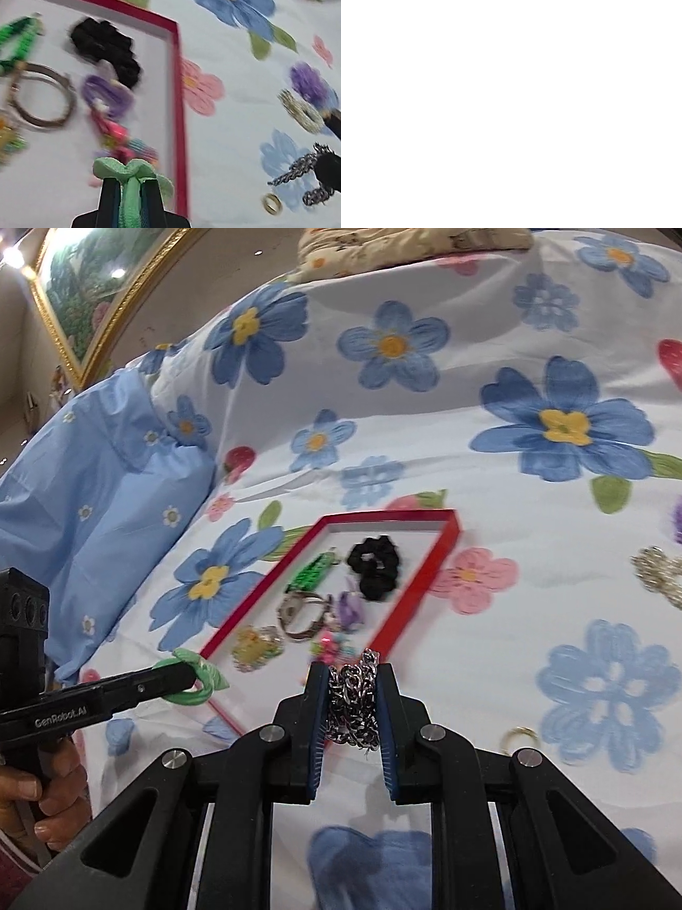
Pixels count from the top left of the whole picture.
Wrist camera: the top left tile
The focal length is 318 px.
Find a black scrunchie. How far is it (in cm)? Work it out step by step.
Position in the image: (105, 45)
Edges: (74, 25), (141, 70)
Apparent span = √((141 - 74)² + (70 - 25)²) = 81 px
Physical span ≈ 8.4 cm
Depth = focal length × physical span / apparent span = 318 × 8.4 / 81 = 33.0 cm
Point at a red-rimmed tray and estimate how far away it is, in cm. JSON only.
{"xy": [175, 99], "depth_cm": 30.8}
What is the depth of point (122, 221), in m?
0.10
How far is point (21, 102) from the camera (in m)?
0.25
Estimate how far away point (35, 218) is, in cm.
20.1
